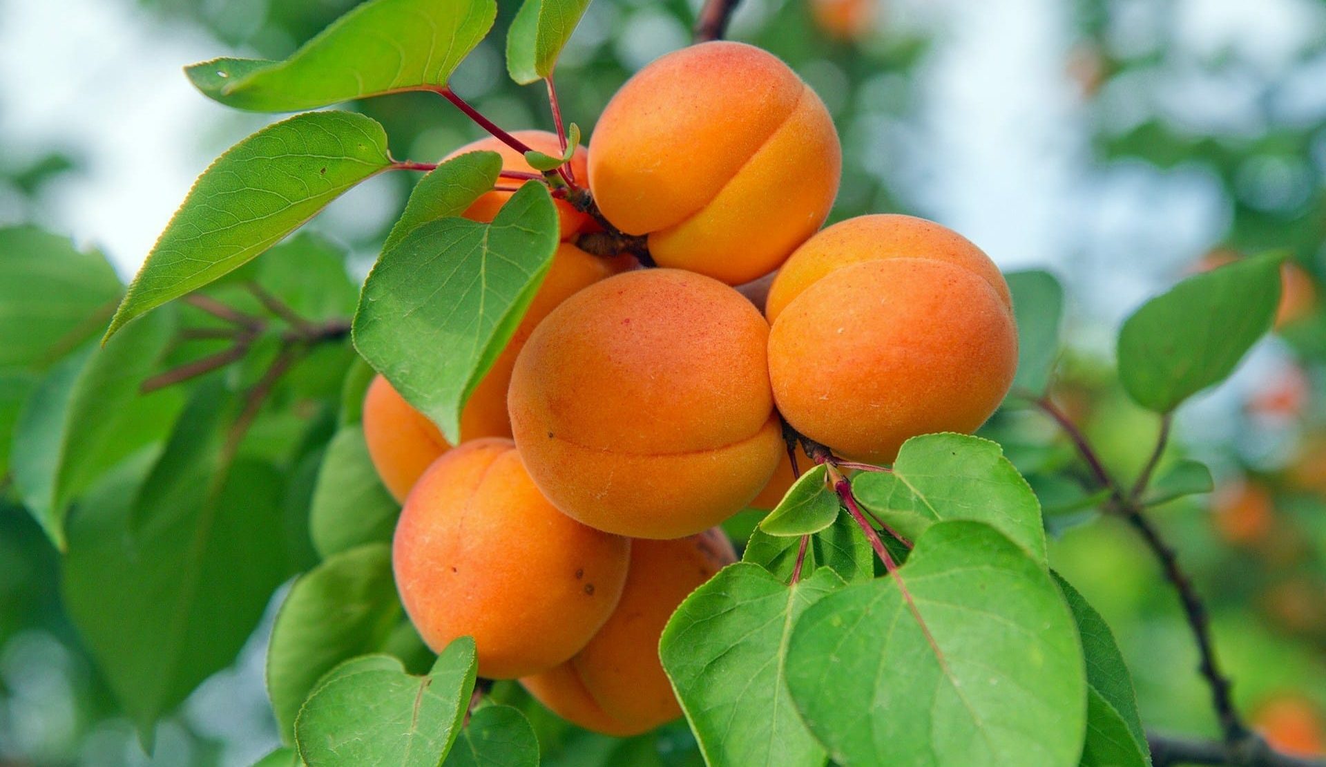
What is the Euclidean distance between the cluster of apricots @ x=677, y=383 and the brown branch @ x=1164, y=562, in centimeters? Round it. Reply in plain English.
Answer: My estimate is 21 centimetres.
Report the point-to-point distance between the apricot @ x=647, y=405 and the leaf stem @ x=492, y=128. Report lengths in centimeters. Round it. Reply in plain English.
Answer: The distance is about 6 centimetres.
Report the depth value at the cluster of apricots. Report lengths in centimeters. Round it. Reply in plain English.
Answer: Approximately 24 centimetres.
Estimate how far from the lens the apricot @ x=647, y=405 is. Report lengths in centimeters. Round it. Reply in plain English.
Answer: It's about 24 centimetres away.
Quick one: depth of the leaf stem @ x=492, y=128, in centimeters? Round it. Reply in plain English.
Answer: That's 25 centimetres.
How far does the point at x=313, y=287 sit from the point at x=498, y=593, in centimeters? Round it. Reply in plain English.
Answer: Straight line: 24 centimetres.
Please give distance of the point at x=614, y=174 from the point at x=235, y=595. Report lengths in centimeters. Round it. Reply in plain English.
Answer: ~21 centimetres
Tell me whether the point at x=313, y=287 is closer to the camera than the brown branch @ x=1164, y=562. Write 1 for yes and 0 for no.
Answer: 0
